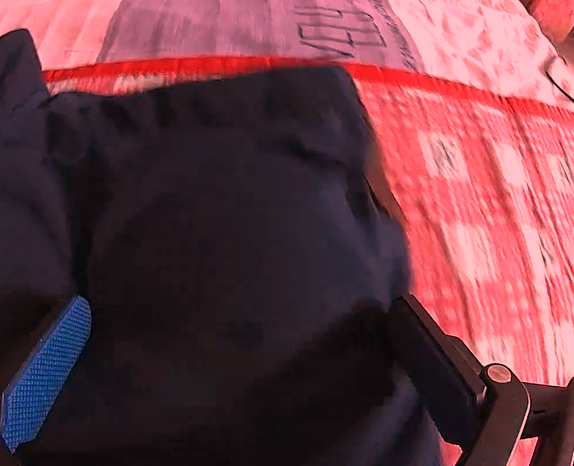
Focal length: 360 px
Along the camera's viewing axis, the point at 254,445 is 11 centimetres out.
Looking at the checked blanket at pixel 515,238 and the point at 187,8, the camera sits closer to the checked blanket at pixel 515,238.
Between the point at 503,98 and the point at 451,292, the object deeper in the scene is the point at 503,98.
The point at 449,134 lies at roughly 26 centimetres from the camera.
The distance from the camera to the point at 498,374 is 8 centimetres.
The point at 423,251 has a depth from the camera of 21 centimetres.
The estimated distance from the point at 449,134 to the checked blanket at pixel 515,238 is 10 centimetres.
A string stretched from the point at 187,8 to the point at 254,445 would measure 37 centimetres.
